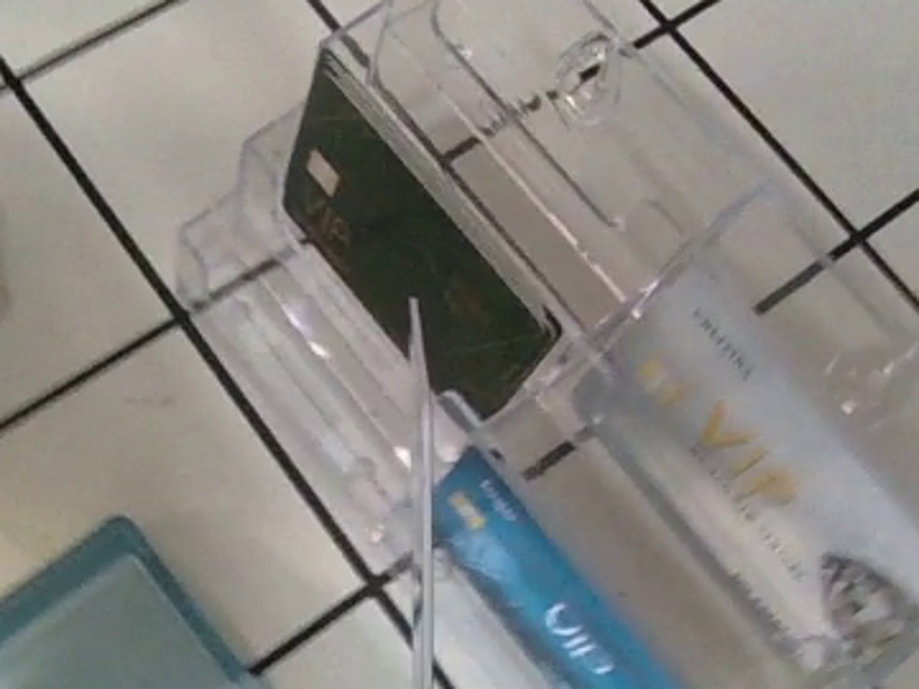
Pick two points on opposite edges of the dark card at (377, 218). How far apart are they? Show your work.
Real size ≈ 8.9 cm
Edges: (301, 128), (518, 387)
Apparent size = √((518 - 301)² + (387 - 128)²) = 338 px
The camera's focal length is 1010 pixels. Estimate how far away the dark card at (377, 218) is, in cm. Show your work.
Distance = focal length × real size / apparent size = 1010 × 8.9 / 338 = 26.6 cm
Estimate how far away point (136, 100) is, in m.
0.323
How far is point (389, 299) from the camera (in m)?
0.267
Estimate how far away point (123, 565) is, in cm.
27.6
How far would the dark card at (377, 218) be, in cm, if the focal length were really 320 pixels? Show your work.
Distance = focal length × real size / apparent size = 320 × 8.9 / 338 = 8.4 cm
